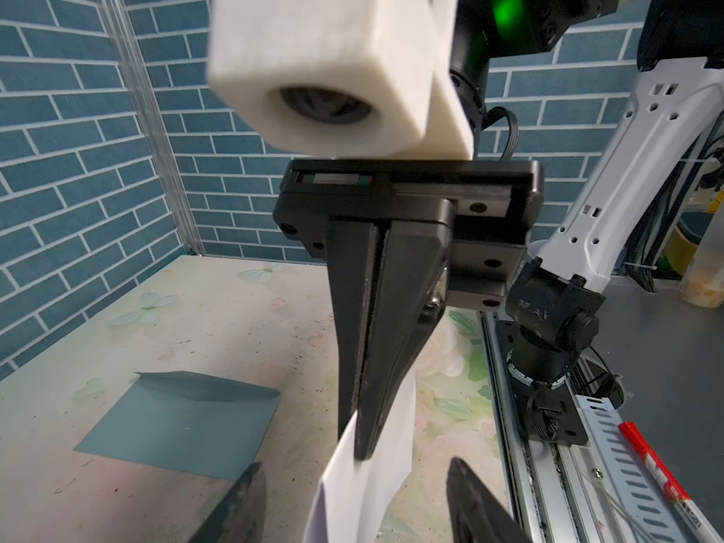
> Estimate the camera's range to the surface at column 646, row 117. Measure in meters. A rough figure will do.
Roughly 0.30 m from the viewpoint.
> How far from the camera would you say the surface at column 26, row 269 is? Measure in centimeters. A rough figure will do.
That's 48 cm.
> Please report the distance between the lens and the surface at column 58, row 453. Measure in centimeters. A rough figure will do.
Around 34 cm.
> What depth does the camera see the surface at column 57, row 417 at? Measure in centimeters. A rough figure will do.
Looks like 38 cm.
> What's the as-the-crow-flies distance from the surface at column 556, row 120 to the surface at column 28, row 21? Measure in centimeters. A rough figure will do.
Close to 86 cm.
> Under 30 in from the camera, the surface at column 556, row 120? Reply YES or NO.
YES.
